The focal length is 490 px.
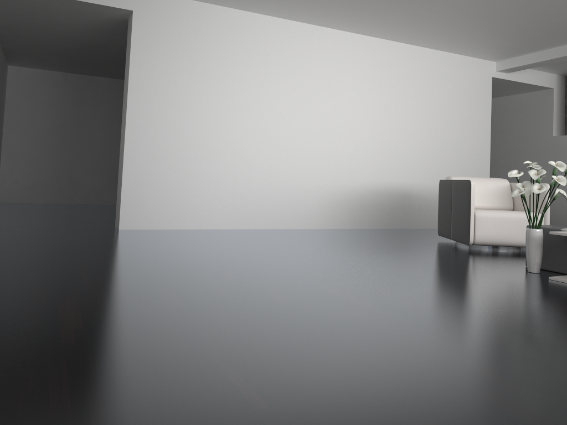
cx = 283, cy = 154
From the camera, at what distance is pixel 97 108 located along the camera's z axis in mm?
8644

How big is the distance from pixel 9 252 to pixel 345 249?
257 centimetres

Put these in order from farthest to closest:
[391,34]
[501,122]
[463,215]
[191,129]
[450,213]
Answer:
[501,122], [391,34], [191,129], [450,213], [463,215]

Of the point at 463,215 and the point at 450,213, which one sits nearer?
the point at 463,215

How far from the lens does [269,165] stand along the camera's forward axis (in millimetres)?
5684

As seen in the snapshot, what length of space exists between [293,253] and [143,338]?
2.25 metres

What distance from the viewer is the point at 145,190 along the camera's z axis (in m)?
5.07

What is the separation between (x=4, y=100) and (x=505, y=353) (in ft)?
27.3

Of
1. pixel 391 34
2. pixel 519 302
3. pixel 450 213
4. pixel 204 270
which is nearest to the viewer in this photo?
pixel 519 302

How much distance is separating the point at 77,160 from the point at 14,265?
5967 millimetres

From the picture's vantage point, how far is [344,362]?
1.57m

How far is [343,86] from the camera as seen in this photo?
242 inches

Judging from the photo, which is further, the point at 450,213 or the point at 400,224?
the point at 400,224

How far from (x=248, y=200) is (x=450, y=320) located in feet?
11.9

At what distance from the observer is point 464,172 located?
23.0 feet

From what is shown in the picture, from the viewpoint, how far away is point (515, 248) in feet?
15.3

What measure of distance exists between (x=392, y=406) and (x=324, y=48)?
5.17m

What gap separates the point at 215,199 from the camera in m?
5.39

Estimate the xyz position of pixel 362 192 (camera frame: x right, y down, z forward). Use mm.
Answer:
(1009, 490, 6236)

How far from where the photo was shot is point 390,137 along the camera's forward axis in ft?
21.2

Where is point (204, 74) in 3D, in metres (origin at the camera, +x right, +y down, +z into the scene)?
(-0.87, -0.88, 5.38)

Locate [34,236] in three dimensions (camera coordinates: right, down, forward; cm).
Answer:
(-212, 70, 415)

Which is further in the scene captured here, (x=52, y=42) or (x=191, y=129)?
(x=52, y=42)
